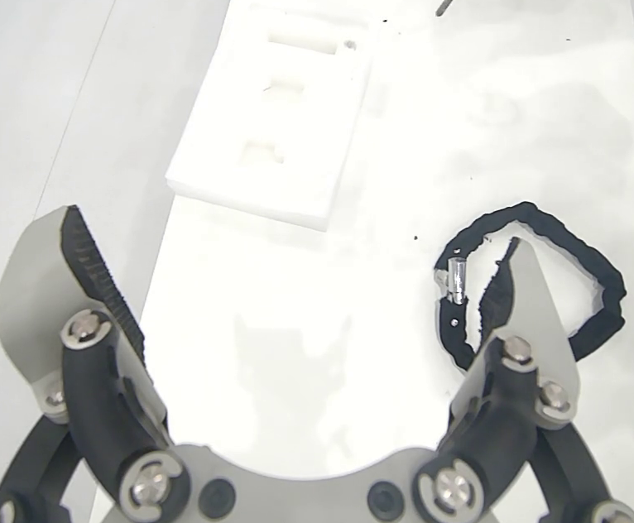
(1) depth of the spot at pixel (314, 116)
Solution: About 47.3 cm
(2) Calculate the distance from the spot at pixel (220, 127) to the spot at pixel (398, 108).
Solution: About 23.4 cm
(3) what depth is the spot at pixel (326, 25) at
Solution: About 50.1 cm
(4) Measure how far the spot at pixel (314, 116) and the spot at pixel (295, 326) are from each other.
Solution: About 25.2 cm
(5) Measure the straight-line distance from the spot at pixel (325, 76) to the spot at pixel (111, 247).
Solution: About 89.6 cm
